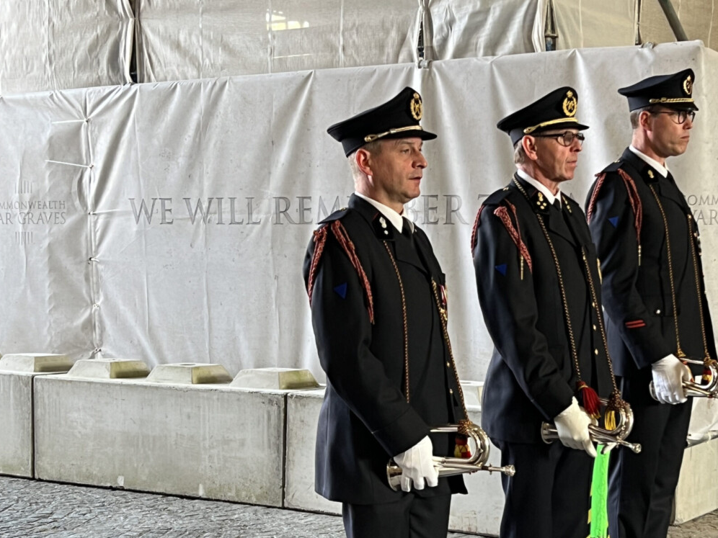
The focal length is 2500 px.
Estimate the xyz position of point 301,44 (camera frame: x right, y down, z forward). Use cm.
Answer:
(-37, -143, 1592)

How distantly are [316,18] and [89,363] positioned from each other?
9.15 ft

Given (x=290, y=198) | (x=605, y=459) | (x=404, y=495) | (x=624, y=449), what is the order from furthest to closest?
(x=290, y=198)
(x=605, y=459)
(x=624, y=449)
(x=404, y=495)

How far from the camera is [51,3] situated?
1810 cm

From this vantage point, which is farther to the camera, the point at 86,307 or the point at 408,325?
the point at 86,307

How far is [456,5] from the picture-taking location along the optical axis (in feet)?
48.5

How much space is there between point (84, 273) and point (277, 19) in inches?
98.0

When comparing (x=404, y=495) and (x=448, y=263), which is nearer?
(x=404, y=495)

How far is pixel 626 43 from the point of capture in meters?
15.3

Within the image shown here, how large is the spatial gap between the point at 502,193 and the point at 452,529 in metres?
5.31

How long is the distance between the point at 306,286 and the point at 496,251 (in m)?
1.16

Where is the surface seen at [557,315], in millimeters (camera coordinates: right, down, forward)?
(681, 158, 8556)

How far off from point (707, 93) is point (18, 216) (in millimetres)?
6422

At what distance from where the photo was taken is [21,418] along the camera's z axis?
16.8 metres

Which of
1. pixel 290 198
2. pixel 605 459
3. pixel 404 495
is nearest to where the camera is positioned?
pixel 404 495

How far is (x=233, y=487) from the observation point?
50.0 ft

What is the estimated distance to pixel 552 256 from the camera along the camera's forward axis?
860 centimetres

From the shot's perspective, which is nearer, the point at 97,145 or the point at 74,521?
the point at 74,521

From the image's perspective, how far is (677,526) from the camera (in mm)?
13913

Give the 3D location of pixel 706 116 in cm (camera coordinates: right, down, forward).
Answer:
(186, -82, 1338)

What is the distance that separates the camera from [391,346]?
7421 millimetres

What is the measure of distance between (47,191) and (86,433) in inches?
87.3

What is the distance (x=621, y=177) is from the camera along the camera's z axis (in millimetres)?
10246
